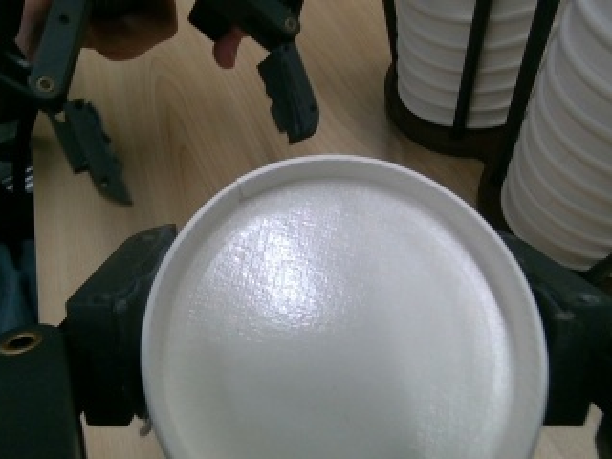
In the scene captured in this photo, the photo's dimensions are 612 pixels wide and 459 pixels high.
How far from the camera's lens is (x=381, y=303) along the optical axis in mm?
78

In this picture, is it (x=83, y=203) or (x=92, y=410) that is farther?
(x=83, y=203)

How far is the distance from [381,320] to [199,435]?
0.037m

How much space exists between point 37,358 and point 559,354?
0.276 feet

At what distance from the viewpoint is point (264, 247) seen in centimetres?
8.1

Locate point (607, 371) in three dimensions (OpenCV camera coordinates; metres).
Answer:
(0.050, 0.024, 0.071)

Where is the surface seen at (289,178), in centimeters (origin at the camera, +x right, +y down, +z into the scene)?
(-0.3, -1.0, 8.3)

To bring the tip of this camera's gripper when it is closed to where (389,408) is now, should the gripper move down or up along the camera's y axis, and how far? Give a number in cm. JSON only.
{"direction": "down", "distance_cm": 2.4}

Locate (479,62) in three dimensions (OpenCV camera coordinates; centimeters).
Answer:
(8.1, -7.9, 19.9)

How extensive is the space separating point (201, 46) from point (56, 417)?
1.186 ft

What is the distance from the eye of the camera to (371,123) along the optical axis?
27.9 cm

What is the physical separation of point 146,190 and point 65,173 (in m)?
0.082

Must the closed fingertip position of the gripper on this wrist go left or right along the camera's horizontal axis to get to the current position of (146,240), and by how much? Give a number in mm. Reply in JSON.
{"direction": "left", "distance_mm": 37}

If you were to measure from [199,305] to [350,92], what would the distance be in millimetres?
251

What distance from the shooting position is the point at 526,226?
20.1 cm

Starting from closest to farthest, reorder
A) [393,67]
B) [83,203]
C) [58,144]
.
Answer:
[393,67] → [83,203] → [58,144]

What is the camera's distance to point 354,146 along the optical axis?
273 millimetres

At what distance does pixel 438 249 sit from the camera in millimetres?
81

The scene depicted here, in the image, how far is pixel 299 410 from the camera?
0.071 meters

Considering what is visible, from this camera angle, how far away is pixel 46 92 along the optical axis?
14.6 centimetres

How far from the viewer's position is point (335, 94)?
0.298 m

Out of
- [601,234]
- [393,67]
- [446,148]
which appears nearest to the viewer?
[601,234]

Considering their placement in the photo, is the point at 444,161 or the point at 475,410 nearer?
the point at 475,410

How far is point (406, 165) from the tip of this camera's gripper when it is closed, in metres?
0.164

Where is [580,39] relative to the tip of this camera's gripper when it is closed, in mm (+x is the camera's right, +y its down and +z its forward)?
(80, -64, 17)

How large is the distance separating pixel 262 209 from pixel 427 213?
0.032 metres

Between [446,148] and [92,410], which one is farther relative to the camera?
[446,148]
